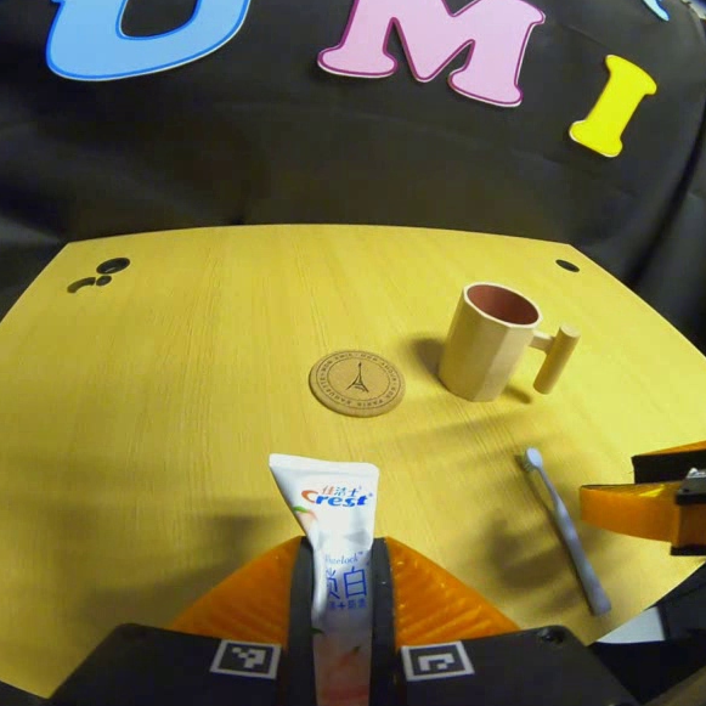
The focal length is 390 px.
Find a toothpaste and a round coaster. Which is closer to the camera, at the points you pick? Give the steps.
Toothpaste: at (329, 487), depth ≈ 13.8 cm
Round coaster: at (356, 380), depth ≈ 36.2 cm
Comparison: 13.8 < 36.2
Answer: toothpaste
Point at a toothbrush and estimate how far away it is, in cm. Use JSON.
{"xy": [535, 457], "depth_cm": 30.1}
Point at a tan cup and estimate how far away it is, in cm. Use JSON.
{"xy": [491, 335], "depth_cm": 31.4}
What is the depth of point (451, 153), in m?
0.55
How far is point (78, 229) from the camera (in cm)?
50.3
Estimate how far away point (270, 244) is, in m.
0.57
